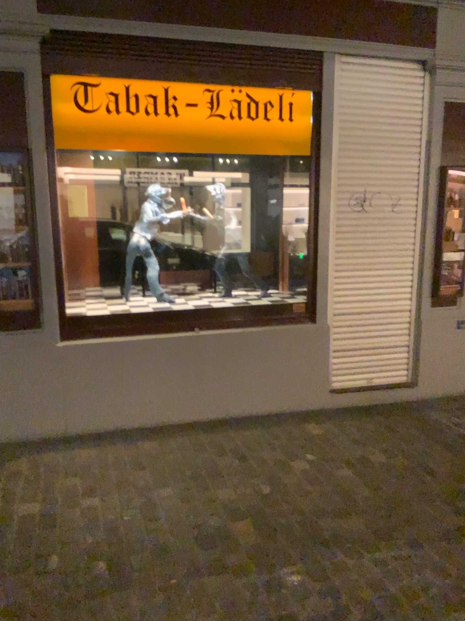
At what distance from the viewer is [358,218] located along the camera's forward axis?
3916 mm

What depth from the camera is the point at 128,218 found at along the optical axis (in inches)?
139

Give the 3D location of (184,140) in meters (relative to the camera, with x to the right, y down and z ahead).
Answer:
(-0.32, -1.11, 3.51)

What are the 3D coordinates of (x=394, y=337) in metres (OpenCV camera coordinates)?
(1.32, 0.27, 4.18)

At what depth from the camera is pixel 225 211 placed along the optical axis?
3.92 metres

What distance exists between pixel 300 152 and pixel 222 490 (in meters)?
2.38

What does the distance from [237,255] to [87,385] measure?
4.95 feet

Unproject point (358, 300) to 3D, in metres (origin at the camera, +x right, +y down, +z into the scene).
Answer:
(0.99, -0.02, 4.02)

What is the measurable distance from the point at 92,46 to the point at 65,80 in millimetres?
264

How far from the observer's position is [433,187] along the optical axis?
397cm

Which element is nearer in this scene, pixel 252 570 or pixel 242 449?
pixel 252 570

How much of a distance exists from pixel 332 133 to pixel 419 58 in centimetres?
87

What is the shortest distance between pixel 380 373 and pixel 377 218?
124cm

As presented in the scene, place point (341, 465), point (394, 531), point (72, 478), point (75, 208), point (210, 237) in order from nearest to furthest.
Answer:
point (394, 531), point (72, 478), point (341, 465), point (75, 208), point (210, 237)

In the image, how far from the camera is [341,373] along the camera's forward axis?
13.4 ft

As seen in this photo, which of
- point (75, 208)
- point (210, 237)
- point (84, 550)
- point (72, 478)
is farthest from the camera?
point (210, 237)

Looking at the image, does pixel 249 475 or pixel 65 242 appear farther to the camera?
pixel 65 242

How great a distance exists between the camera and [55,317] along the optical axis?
3.35m

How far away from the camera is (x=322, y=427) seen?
3.66m

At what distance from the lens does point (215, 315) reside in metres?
3.79

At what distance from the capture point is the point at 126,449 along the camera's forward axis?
3.29m

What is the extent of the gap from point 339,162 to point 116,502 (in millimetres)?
2735
